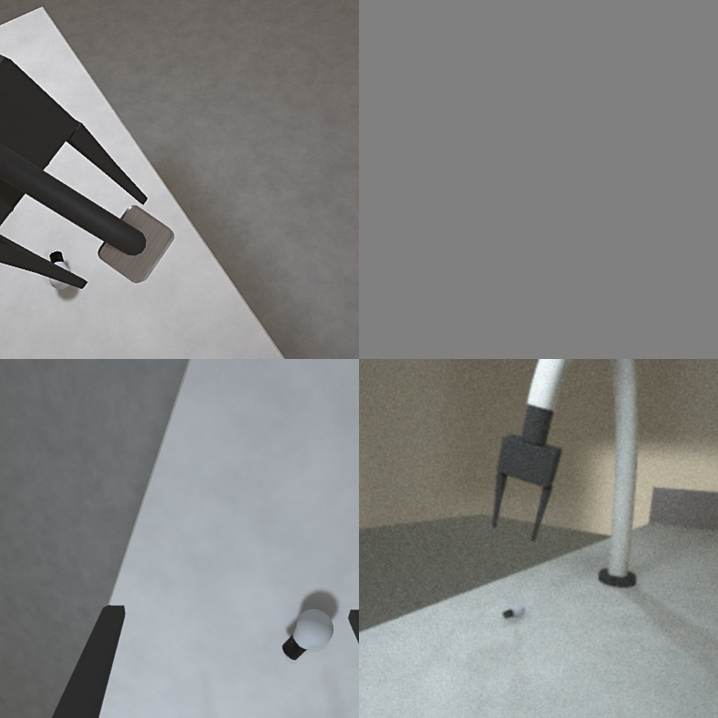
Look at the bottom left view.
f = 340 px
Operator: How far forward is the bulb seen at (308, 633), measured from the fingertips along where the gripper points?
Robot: 3.0 in
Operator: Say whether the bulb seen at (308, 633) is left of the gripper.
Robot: no
